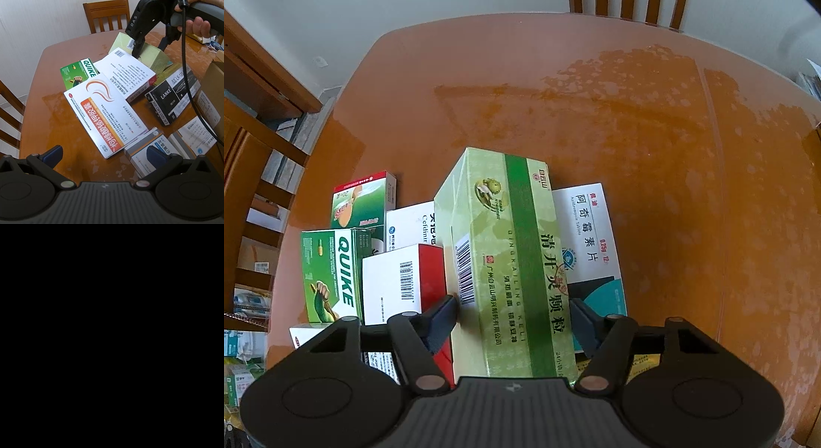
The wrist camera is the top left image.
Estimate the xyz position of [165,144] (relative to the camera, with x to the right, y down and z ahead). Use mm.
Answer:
(75, 45, 166)

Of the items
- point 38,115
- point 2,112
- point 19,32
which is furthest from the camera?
point 19,32

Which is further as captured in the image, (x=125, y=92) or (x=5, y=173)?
(x=125, y=92)

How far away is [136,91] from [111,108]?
0.172ft

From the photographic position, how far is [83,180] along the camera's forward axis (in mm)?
164

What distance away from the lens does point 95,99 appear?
0.207 meters

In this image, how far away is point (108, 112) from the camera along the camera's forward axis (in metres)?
0.198

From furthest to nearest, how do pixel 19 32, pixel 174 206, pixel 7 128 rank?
1. pixel 7 128
2. pixel 19 32
3. pixel 174 206

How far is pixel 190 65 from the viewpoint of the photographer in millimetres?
316

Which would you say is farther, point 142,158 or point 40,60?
point 40,60

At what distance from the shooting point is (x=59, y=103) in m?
0.254

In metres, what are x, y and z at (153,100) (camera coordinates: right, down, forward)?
(0.064, -0.019, 0.195)

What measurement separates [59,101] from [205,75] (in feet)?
0.943

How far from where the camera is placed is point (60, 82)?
0.974 ft

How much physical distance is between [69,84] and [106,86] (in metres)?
0.071

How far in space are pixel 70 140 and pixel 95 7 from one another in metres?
0.921

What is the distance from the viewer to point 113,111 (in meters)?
0.198

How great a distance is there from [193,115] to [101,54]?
0.983ft

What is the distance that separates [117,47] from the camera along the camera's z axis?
0.255m

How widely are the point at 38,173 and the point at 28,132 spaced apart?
19.4cm

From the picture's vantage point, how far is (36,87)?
29.8 centimetres

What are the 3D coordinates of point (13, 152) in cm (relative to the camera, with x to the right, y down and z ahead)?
(-94.9, 37.8, 93.0)
